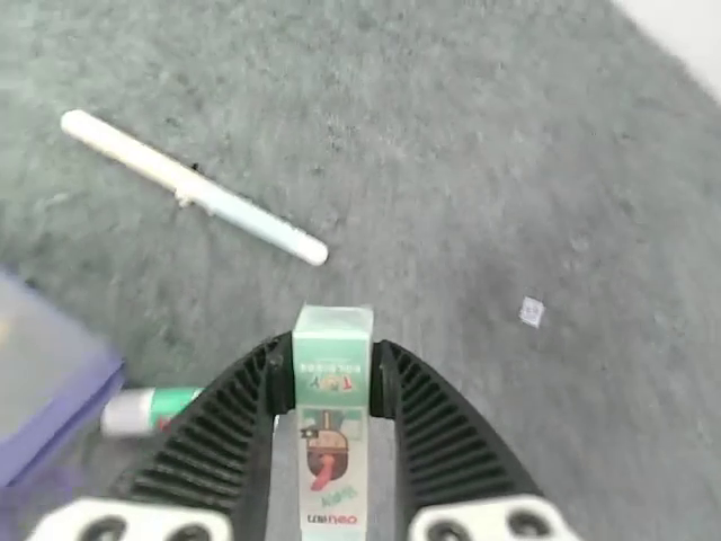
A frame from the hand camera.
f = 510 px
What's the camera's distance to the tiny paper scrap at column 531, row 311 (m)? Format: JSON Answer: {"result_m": 0.294}
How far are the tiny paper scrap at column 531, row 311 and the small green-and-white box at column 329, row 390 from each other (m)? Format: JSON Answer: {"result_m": 0.195}
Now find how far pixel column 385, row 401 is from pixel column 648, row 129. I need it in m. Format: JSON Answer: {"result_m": 0.279}
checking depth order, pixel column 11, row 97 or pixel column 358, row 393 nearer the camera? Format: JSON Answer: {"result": "pixel column 358, row 393"}
